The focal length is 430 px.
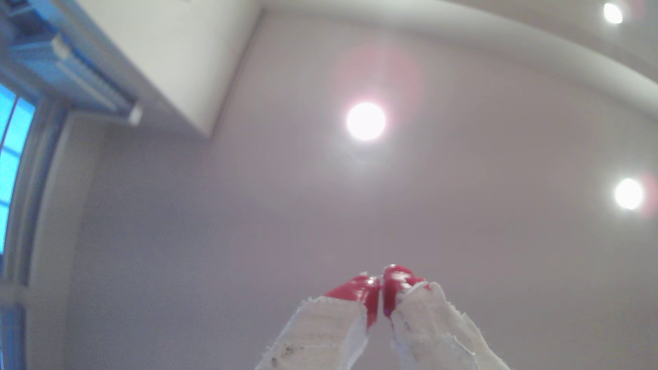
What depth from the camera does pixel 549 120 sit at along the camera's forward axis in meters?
0.443
